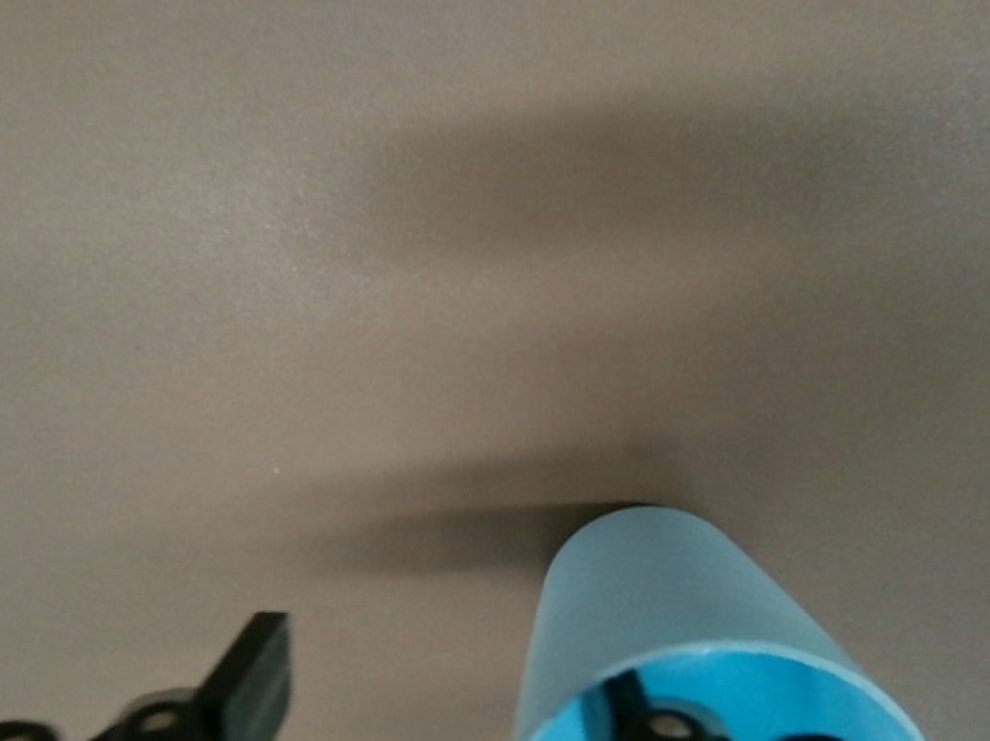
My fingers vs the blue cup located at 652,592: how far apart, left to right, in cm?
4.4 cm right.
